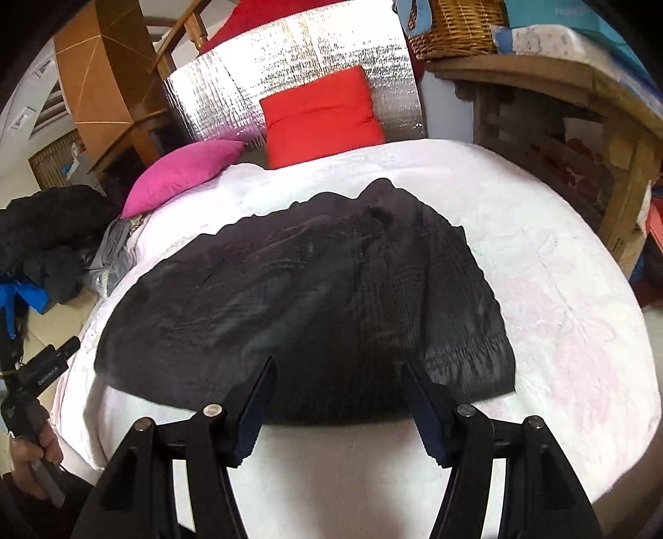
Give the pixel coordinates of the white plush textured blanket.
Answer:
[559, 331]

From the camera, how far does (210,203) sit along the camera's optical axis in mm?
607

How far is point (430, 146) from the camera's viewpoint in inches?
21.17

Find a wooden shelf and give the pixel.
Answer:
(559, 91)

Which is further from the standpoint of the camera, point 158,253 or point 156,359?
point 158,253

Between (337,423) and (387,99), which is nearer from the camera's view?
(337,423)

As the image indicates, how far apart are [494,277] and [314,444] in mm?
244

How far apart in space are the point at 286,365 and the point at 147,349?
0.540ft

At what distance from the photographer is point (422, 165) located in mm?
453

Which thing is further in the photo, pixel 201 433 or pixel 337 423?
pixel 337 423

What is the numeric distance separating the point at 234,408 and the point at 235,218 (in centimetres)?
53.5

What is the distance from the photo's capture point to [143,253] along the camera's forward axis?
66.3 cm

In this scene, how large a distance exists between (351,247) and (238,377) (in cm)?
14.3

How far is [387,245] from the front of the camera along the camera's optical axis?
0.718 ft

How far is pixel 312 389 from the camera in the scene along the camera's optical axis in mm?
157

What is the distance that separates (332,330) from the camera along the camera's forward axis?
17.1cm

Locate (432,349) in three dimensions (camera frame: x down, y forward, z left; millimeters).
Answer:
(39, 160, -65)

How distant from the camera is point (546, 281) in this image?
0.719ft

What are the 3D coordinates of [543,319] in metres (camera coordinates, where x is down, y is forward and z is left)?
(0.028, 0.194, -0.208)
